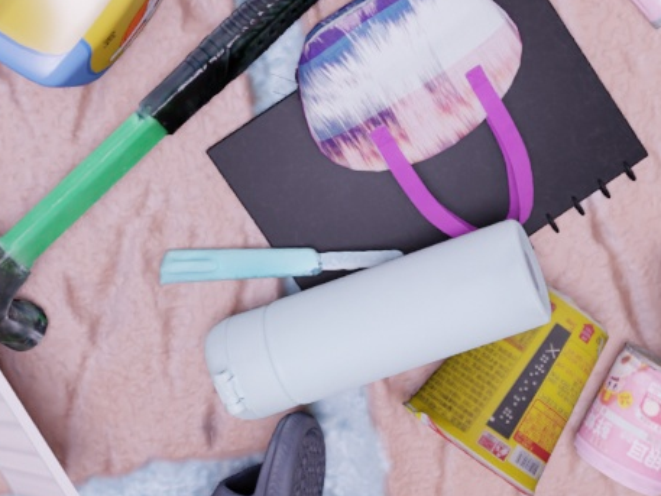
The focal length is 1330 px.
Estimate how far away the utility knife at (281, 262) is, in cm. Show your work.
Opposite edges: (160, 262), (397, 258)
Physical size across the view: about 14.7 cm
Size in the image = sqrt((397 - 160)^2 + (262 - 258)^2) = 237 px
Distance = focal length * physical size / size in the image = 1330 * 14.7 / 237 = 82.5 cm
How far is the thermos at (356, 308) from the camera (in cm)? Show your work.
Opposite edges: (212, 382), (541, 270)
Physical size across the view: about 20.7 cm
Size in the image = sqrt((541 - 212)^2 + (382 - 270)^2) = 348 px
Distance = focal length * physical size / size in the image = 1330 * 20.7 / 348 = 79.1 cm
